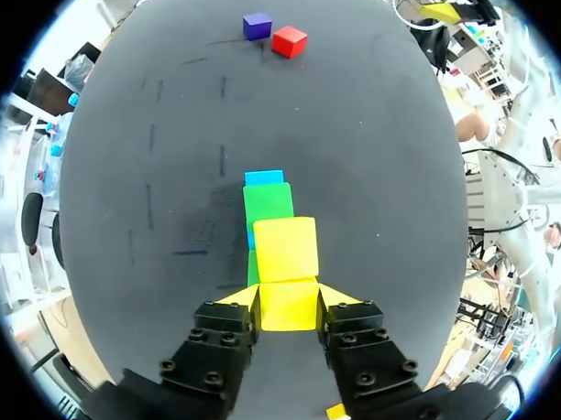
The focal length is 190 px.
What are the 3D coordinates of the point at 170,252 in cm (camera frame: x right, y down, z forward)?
(-11.2, 4.2, 16.9)

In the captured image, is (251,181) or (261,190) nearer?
(261,190)

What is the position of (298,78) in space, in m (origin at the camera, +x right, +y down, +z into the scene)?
(0.019, -0.155, 0.187)

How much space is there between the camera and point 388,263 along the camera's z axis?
7.64 inches

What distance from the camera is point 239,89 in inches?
7.09

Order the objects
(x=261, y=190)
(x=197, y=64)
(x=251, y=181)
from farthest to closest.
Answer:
(x=197, y=64) → (x=251, y=181) → (x=261, y=190)

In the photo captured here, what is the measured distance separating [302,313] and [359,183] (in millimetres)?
149

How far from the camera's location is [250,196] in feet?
0.39

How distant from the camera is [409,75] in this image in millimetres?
210

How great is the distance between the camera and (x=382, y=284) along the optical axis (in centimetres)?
19.3

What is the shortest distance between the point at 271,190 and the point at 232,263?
0.09m

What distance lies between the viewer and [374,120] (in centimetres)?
19.6

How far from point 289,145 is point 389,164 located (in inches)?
4.71

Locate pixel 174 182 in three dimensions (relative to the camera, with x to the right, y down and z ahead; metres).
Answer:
(-0.106, -0.028, 0.171)

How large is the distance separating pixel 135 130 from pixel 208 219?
0.15 meters

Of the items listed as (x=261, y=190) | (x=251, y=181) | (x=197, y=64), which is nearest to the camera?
(x=261, y=190)

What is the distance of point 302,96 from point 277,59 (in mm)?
66

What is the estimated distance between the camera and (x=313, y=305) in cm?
9.0

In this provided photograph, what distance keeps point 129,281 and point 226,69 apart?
27.4 cm

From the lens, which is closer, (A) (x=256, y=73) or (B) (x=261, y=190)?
(B) (x=261, y=190)

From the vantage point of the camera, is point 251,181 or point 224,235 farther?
point 224,235

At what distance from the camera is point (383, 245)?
0.635 ft

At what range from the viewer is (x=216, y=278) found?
0.572ft
